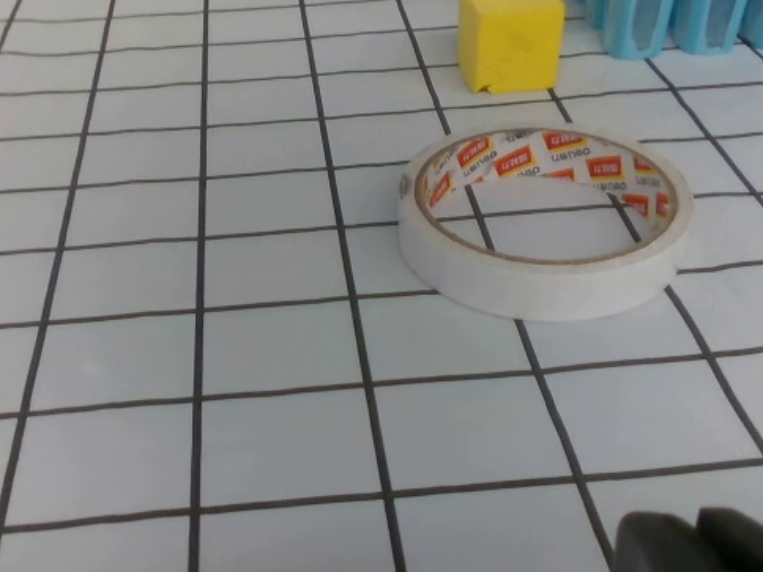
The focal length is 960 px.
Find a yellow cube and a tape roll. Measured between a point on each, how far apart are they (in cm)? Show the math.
Yellow cube: at (509, 16), depth ≈ 39.7 cm
Tape roll: at (492, 281), depth ≈ 29.6 cm
Offset across the image ≈ 11.8 cm
Depth offset = 39.7 − 29.6 = 10.1 cm
Straight-line distance = √(offset across the image² + depth offset²) = √(11.8² + 10.1²) = 15.5 cm
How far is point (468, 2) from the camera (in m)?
0.41
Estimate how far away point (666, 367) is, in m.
0.28
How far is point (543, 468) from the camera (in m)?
0.25
